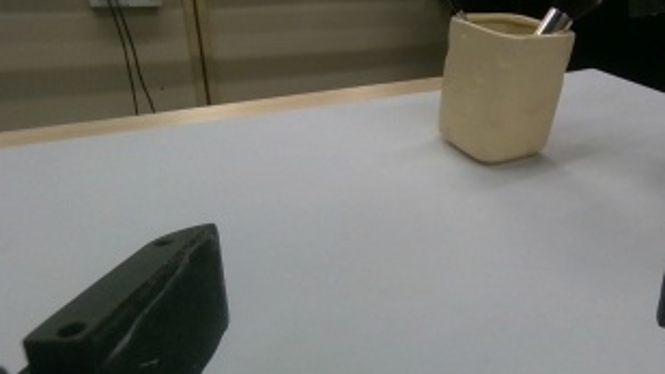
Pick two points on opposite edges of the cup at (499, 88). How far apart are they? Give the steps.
Real size ≈ 9.4 cm
Edges: (444, 80), (557, 97)
Size in pixels = √((557 − 444)² + (97 − 80)²) = 114 px
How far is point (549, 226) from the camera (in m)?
0.326
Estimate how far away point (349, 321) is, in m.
0.237
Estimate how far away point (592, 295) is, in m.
0.268
